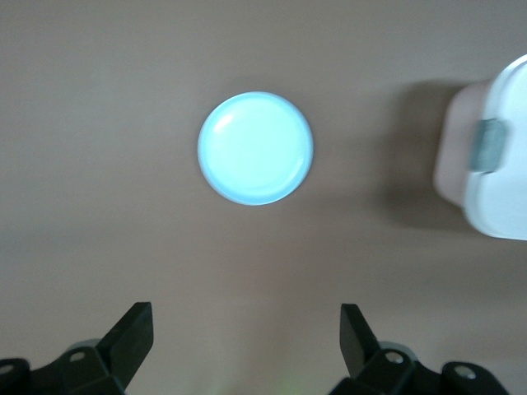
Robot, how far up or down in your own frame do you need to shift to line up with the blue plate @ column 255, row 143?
4.9 inches up.
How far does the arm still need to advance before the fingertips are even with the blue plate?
Around 15.1 inches.
